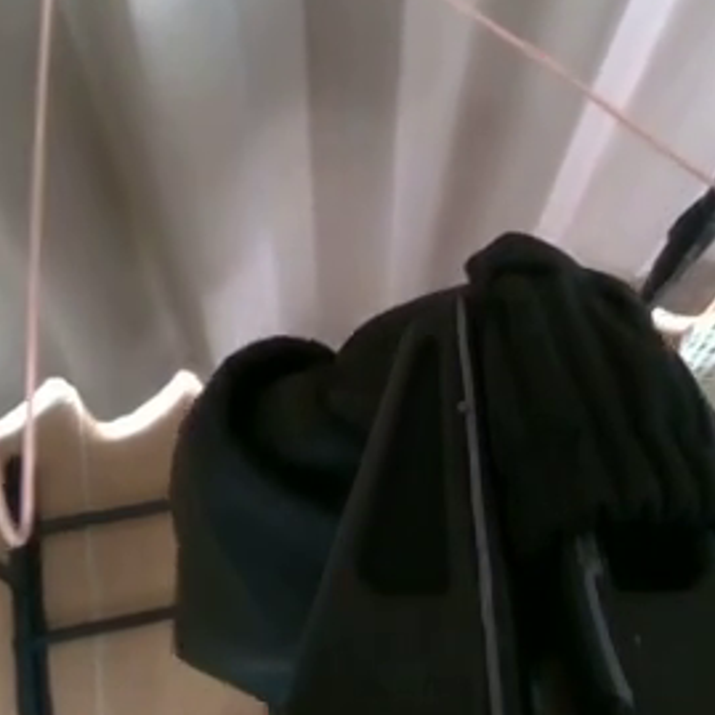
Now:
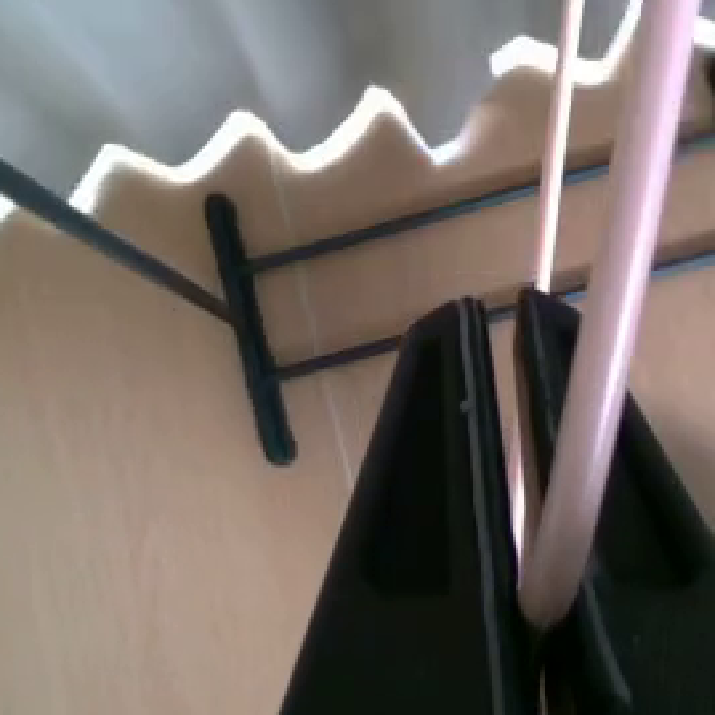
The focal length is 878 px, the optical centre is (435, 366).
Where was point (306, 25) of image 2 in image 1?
[120, 325]
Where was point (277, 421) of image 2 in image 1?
[39, 684]
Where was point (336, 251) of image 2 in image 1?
[126, 518]
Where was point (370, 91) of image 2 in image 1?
[181, 374]
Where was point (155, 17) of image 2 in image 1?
out of view
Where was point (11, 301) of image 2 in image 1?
out of view
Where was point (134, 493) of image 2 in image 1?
out of view
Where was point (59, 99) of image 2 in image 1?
out of view
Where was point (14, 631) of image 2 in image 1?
out of view
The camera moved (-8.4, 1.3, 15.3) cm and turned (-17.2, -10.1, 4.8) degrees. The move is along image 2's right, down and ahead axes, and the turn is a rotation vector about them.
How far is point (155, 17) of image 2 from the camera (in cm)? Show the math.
In image 1: out of view, so can't triangulate
Depth ≈ 96.3 cm
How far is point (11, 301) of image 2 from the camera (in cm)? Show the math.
In image 1: out of view, so can't triangulate
Depth ≈ 132.3 cm
